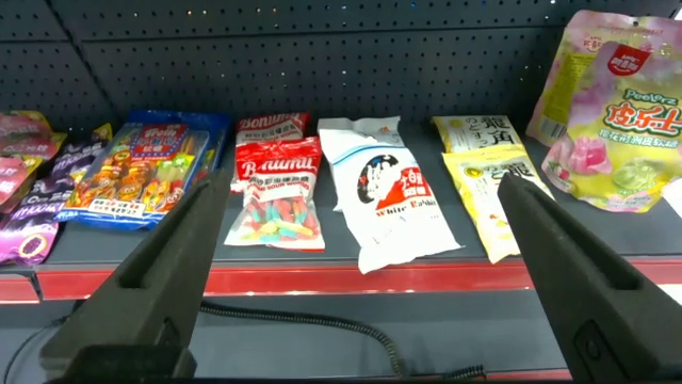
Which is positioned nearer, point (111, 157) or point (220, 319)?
point (111, 157)

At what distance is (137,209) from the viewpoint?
15.57 inches

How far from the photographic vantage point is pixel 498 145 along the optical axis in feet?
1.60

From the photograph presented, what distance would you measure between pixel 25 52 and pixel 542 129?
72.2 cm

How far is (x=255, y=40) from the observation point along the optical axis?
1.484 feet

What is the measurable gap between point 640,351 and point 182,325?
3.88 inches

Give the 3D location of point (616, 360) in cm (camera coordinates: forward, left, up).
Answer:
(7.3, -5.8, -3.4)

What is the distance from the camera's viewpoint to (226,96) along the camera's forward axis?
0.51 m

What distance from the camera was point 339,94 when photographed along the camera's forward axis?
1.685 feet

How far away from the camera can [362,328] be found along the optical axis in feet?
2.17

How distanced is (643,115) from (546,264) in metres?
0.40

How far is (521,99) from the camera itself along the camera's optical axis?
52.7 centimetres

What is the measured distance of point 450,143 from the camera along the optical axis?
49.5 cm

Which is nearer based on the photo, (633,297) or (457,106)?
(633,297)

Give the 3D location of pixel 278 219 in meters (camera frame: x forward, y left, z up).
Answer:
(0.404, 0.073, -0.022)

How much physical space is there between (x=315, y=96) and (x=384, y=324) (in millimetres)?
440

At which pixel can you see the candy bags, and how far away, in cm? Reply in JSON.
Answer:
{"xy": [276, 197], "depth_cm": 41.2}

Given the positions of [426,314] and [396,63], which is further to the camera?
[426,314]
